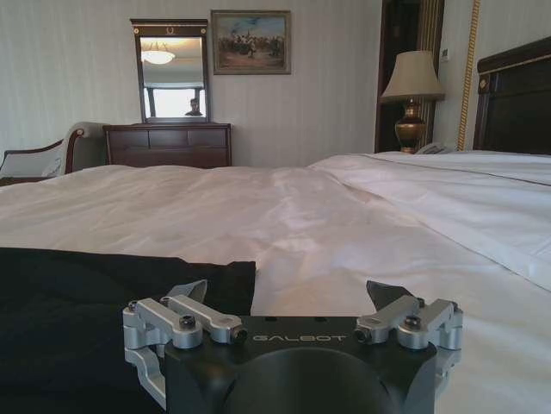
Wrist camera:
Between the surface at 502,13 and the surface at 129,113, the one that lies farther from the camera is the surface at 129,113.
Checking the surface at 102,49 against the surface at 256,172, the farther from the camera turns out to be the surface at 102,49.
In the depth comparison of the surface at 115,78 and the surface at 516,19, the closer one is the surface at 516,19.
